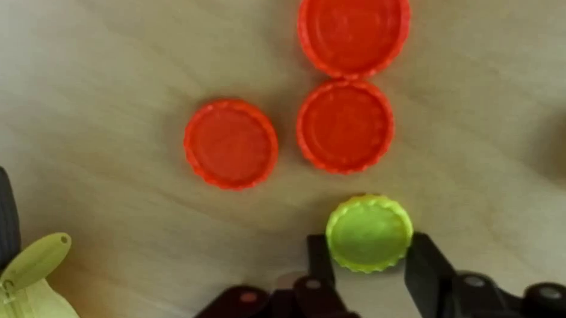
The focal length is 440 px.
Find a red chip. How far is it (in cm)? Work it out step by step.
Location: (352, 20)
Edge pixels: (299, 34), (407, 34)
Size in pixels = 407 - 299 = 108 px
Actual size ≈ 3.1 cm
Distance = focal length · actual size / size in pixels = 440 · 3.1 / 108 = 12.6 cm
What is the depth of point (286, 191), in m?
0.165
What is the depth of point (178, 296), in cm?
19.6
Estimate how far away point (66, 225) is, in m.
0.180
